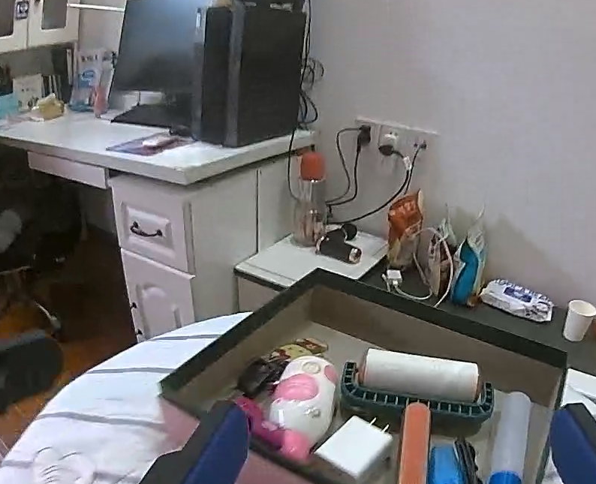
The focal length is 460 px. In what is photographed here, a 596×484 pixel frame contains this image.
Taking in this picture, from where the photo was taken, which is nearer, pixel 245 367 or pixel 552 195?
pixel 245 367

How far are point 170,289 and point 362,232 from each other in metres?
0.584

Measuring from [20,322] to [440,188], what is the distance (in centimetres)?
164.8

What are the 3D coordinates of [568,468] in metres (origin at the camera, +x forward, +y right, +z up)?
(0.083, 0.060, -0.052)

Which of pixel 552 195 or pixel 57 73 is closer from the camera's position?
pixel 552 195

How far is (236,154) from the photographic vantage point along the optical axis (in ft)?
3.608

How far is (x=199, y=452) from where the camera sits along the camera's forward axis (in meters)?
0.092

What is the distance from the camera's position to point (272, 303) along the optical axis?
44.1 centimetres

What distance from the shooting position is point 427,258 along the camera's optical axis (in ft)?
3.902

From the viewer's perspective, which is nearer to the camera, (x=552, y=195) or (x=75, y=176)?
(x=552, y=195)

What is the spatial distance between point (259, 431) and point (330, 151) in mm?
1154

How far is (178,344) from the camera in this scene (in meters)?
0.458

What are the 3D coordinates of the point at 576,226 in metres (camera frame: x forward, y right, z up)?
(1.009, 0.688, 0.051)

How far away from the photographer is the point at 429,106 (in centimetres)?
116.0

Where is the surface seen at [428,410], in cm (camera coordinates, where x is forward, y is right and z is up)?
(34.1, 10.1, -13.5)

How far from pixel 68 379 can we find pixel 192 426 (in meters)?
1.312

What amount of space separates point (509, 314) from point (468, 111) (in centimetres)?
53.5

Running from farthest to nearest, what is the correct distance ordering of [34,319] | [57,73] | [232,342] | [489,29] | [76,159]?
[57,73] → [34,319] → [76,159] → [489,29] → [232,342]

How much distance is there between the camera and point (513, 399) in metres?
0.350

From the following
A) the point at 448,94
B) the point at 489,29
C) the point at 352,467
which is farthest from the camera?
the point at 448,94

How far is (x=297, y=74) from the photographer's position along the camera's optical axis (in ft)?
4.139

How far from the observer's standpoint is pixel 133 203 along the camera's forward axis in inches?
43.71

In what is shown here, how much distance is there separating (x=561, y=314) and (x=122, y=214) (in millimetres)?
1177
